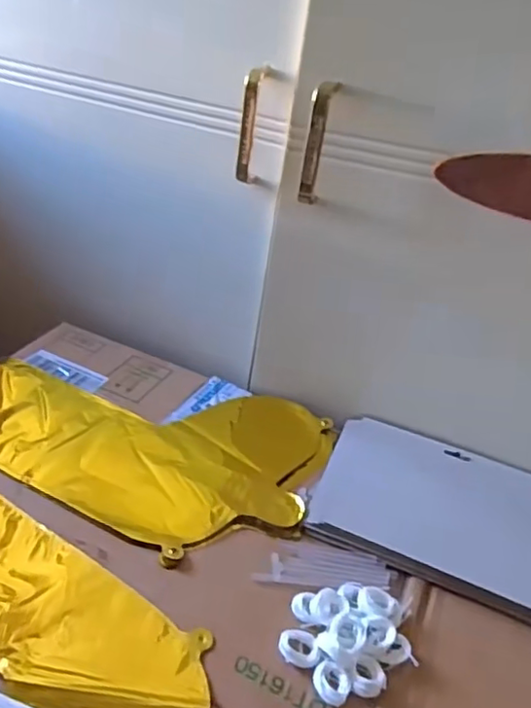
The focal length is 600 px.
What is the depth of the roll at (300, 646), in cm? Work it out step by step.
Edges: (278, 649), (319, 649)
Actual size ≈ 2.8 cm
Size in pixels = 319 − 278 = 41 px
Depth = focal length × actual size / size in pixels = 600 × 2.8 / 41 = 41.0 cm
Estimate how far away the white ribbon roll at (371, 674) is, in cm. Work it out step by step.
Edges: (368, 655), (368, 698)
Actual size ≈ 2.8 cm
Size in pixels = 698 − 655 = 43 px
Depth = focal length × actual size / size in pixels = 600 × 2.8 / 43 = 39.1 cm
